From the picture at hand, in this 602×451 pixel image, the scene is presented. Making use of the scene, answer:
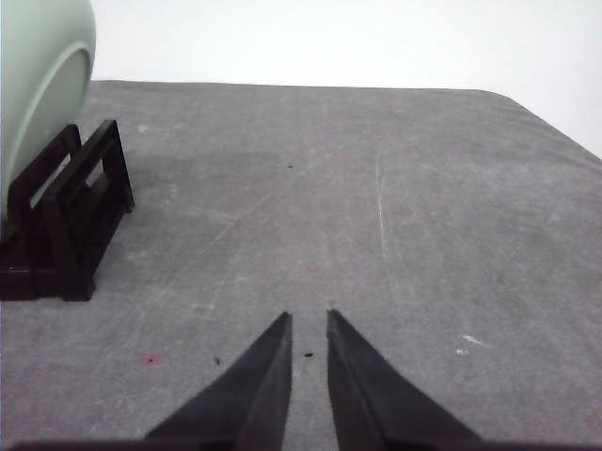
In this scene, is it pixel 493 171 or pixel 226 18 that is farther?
pixel 226 18

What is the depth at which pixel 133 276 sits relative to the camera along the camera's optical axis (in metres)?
0.300

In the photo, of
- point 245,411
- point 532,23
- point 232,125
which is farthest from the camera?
point 532,23

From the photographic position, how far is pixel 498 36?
673 millimetres

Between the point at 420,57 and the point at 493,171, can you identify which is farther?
the point at 420,57

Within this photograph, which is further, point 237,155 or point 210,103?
point 210,103

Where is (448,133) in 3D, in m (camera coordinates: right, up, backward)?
(0.183, 0.119, -0.561)

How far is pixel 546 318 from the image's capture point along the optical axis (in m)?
0.289

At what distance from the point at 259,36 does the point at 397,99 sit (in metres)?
0.234

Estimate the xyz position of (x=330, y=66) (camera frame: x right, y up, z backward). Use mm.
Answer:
(34, 253, -682)

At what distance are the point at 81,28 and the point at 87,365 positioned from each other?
0.196 m

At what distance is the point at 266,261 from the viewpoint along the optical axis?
0.321 meters

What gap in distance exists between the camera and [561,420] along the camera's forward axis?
0.226 metres

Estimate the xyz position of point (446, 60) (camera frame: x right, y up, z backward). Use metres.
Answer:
(0.221, 0.264, -0.689)

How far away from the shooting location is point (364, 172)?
454mm

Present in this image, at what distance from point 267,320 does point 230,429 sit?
0.206 metres

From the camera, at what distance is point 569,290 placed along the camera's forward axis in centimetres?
31.3

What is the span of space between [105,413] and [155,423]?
2.7cm

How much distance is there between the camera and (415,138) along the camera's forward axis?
1.767 feet

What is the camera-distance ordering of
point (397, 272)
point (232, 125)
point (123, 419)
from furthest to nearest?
1. point (232, 125)
2. point (397, 272)
3. point (123, 419)

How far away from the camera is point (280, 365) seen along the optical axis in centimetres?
9.4

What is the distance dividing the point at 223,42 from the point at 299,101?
148 millimetres

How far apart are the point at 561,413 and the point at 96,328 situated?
10.59 inches
